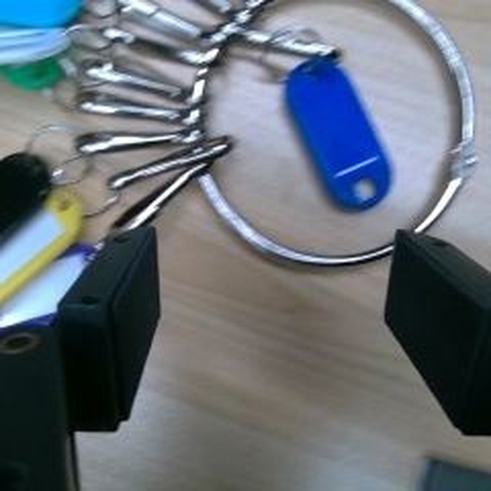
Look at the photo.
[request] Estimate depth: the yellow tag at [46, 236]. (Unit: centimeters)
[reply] Around 12.7 centimeters.
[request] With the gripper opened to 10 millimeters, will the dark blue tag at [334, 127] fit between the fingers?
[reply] No
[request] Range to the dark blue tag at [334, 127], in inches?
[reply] Roughly 5.2 inches.
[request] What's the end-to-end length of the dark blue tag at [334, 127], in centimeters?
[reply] I'd guess 4.8 centimeters.
